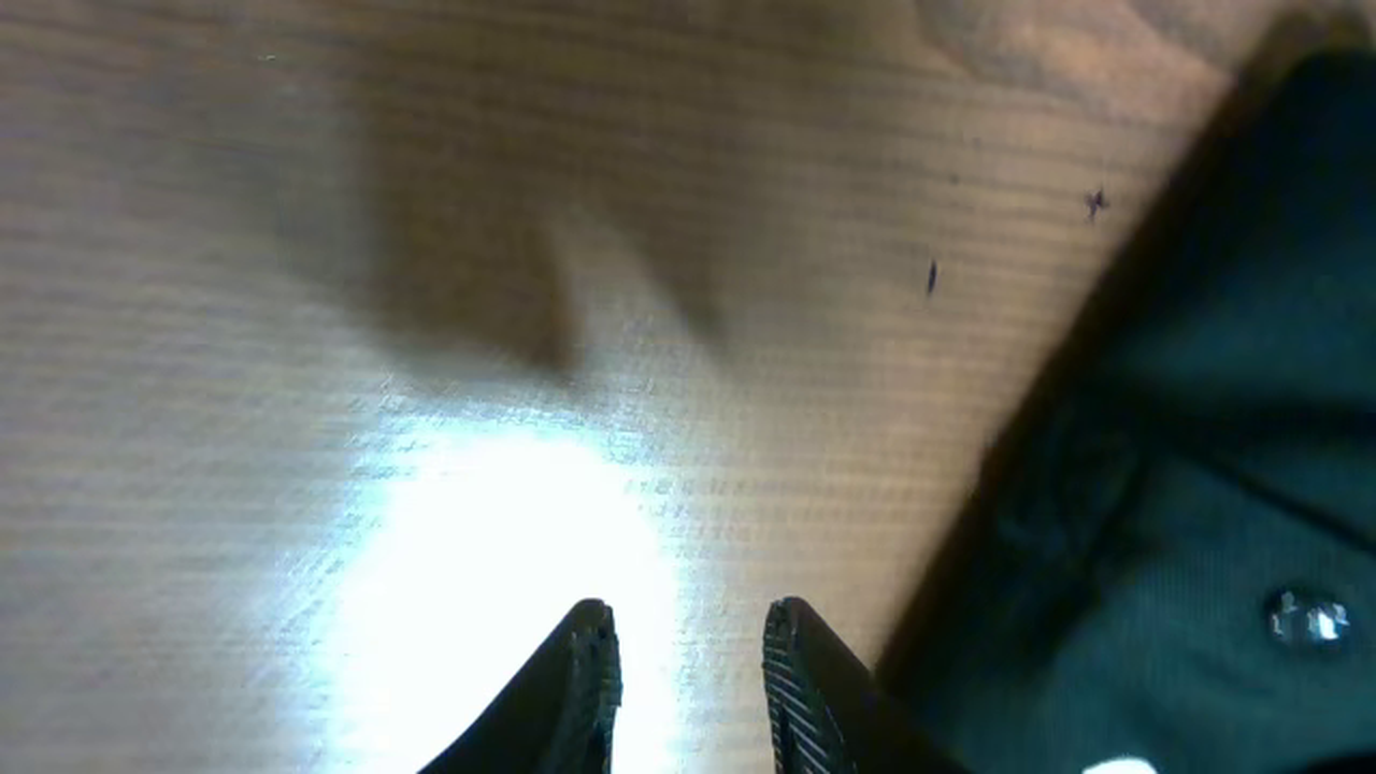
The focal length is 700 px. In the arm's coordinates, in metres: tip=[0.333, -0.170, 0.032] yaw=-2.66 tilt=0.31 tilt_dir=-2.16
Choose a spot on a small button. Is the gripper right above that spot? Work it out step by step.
Small button: pixel (1306, 615)
Where the gripper would land: (629, 501)
Offset right in the picture ~ 0.136 m
Offset up in the picture ~ -0.027 m
Picture right, in the arm's axes = (cos(yaw), sin(yaw)) = (cos(-2.66), sin(-2.66)) = (-0.886, -0.463)
Picture up, in the arm's axes = (-sin(yaw), cos(yaw)) = (0.463, -0.886)
Move = offset right * picture right + offset up * picture up = 0.136 * (-0.886, -0.463) + (-0.027) * (0.463, -0.886) = (-0.133, -0.039) m
Target = tip + move = (0.333, -0.170) + (-0.133, -0.039) = (0.200, -0.209) m
Distance to move = sqrt((-0.133)**2 + (-0.039)**2) = 0.139 m
Lined up (within 0.02 m)? 0.139 >= 0.02, so no
